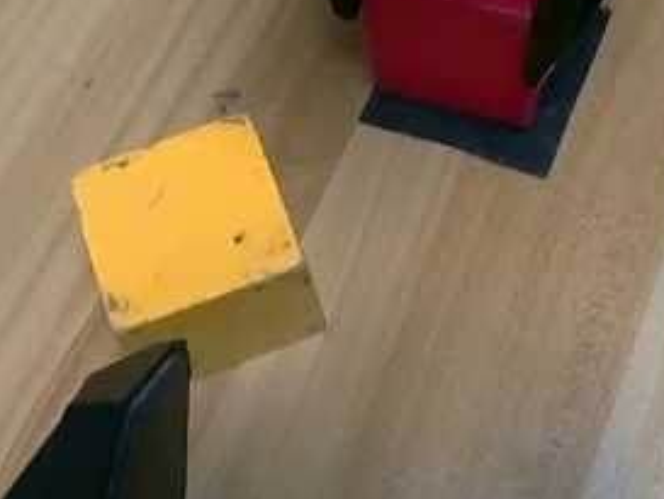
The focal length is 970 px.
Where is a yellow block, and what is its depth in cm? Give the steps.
Pixel: (193, 249)
Edge pixels: (155, 146), (234, 363)
Span in the image = √((234 - 155)² + (363 - 146)²) = 231 px
True span ≈ 5.0 cm
Depth = focal length × true span / span in the image = 970 × 5.0 / 231 = 21.0 cm
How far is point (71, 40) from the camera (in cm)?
26.1
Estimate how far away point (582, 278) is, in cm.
22.0
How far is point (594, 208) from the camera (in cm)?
22.7
